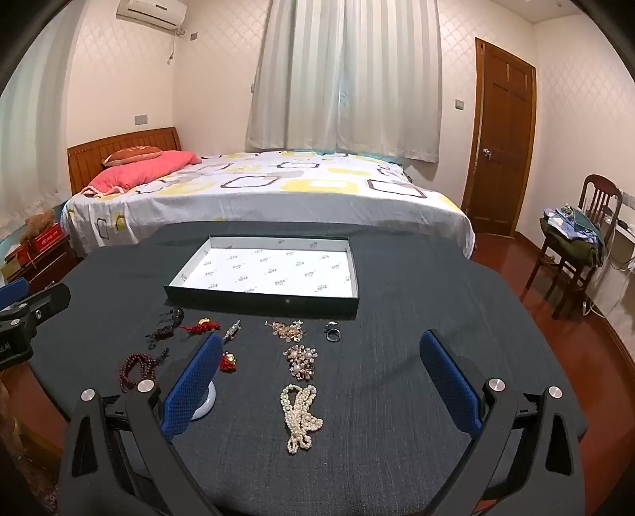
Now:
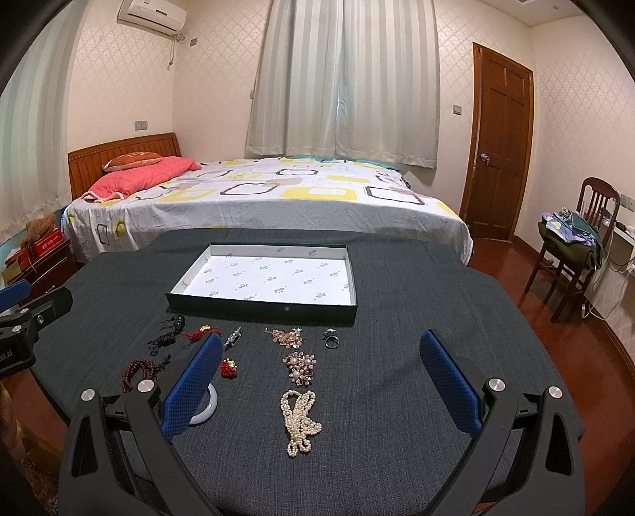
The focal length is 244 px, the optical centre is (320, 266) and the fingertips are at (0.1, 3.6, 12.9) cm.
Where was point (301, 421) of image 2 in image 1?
[302, 417]
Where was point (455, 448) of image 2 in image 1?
[459, 443]
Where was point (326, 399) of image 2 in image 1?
[327, 394]
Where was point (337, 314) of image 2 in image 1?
[338, 306]
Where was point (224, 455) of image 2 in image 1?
[222, 451]
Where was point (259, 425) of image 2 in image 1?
[258, 420]
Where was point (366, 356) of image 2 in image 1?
[368, 349]
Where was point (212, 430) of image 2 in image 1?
[210, 426]
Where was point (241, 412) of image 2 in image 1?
[239, 407]
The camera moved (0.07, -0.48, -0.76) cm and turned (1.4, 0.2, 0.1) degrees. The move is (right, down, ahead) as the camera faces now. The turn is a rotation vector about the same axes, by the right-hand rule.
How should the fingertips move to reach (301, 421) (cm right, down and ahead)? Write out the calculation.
In image 1: (302, 417)
Lens distortion: too large to triangulate
Depth by eye ≈ 22.7 cm
Right of the camera ≈ -2.1 cm
Down from the camera ≈ 17.1 cm
From the fingertips = (right, down, depth) - fingertips = (-2.1, 17.1, 22.7) - (0.1, 3.6, 12.9) = (-2.2, 13.5, 9.8) cm
Between the fingers? no
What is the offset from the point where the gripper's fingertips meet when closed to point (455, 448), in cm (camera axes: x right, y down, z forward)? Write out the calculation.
In image 1: (459, 443)
Lens distortion: too large to triangulate
Depth by eye ≈ 18.5 cm
Right of the camera ≈ 15.2 cm
Down from the camera ≈ 20.7 cm
From the fingertips = (right, down, depth) - fingertips = (15.2, 20.7, 18.5) - (0.1, 3.6, 12.9) = (15.1, 17.1, 5.6) cm
Between the fingers? no
